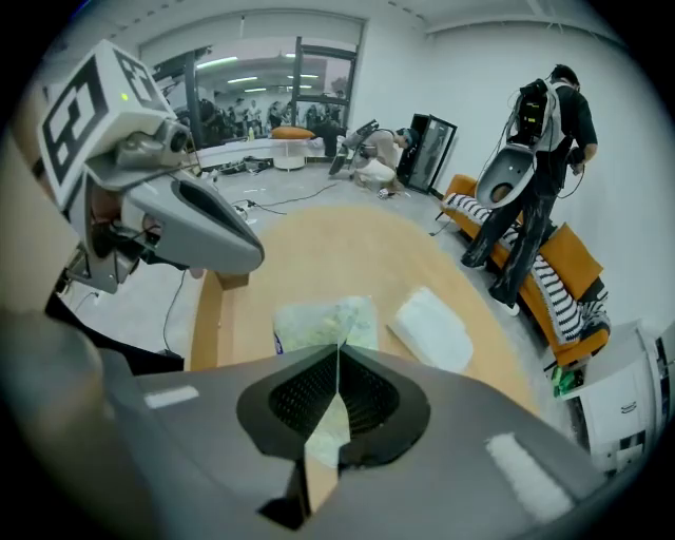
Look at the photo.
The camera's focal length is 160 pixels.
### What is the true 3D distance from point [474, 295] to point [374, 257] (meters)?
approx 0.256 meters

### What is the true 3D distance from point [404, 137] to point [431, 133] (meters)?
approx 0.538 meters

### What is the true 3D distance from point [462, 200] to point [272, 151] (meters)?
approx 2.608 meters

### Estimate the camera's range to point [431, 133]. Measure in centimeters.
The depth is 148.4 centimeters.

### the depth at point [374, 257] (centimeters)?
Roughly 34.8 centimeters from the viewpoint.

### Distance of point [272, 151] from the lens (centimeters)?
Estimated at 203.8 centimeters.

